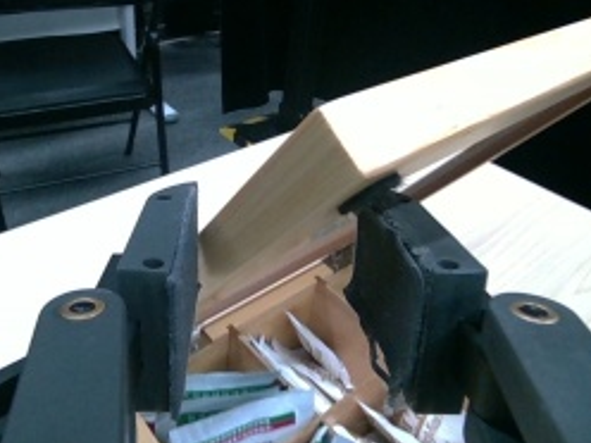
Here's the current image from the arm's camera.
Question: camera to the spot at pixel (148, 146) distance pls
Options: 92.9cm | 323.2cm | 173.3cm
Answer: 173.3cm

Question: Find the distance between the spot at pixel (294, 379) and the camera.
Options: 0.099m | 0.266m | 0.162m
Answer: 0.266m

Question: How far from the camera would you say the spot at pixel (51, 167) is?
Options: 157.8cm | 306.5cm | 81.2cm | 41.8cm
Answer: 157.8cm

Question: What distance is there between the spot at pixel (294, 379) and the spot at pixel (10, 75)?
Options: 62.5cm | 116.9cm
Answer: 116.9cm

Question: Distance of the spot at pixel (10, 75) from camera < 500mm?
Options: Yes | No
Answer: No

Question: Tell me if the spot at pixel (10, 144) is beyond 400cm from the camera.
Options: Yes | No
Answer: No

